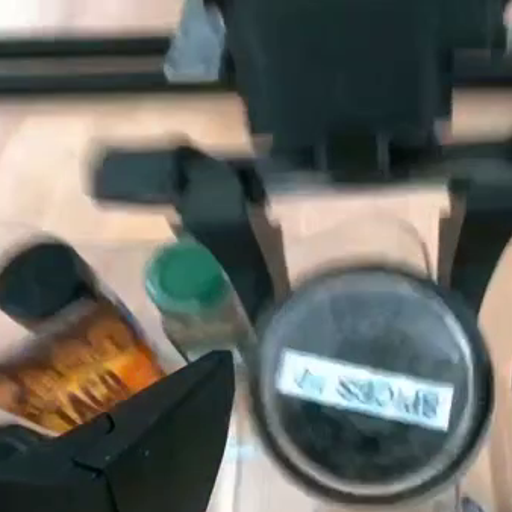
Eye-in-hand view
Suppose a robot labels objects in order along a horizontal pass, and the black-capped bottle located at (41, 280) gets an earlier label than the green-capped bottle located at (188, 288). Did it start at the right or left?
left
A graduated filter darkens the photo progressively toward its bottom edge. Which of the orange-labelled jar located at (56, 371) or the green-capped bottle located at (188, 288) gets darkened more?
the orange-labelled jar
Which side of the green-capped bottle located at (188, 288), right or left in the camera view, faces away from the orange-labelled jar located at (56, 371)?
right
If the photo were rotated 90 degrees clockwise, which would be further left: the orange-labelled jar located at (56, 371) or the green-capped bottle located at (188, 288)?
the orange-labelled jar
